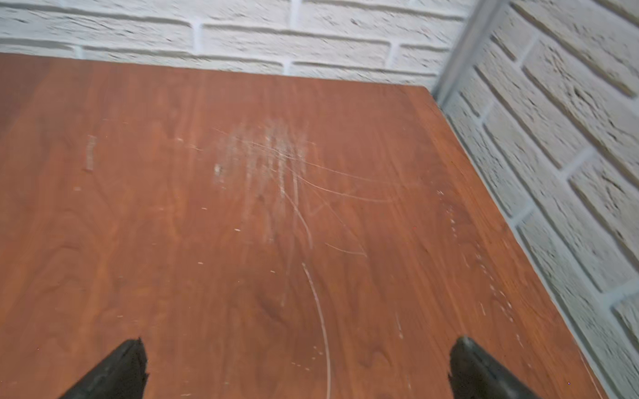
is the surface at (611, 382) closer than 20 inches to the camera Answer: yes
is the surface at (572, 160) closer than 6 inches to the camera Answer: no
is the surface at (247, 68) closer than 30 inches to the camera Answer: yes
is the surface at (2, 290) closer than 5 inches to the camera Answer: no
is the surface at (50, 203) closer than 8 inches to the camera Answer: no
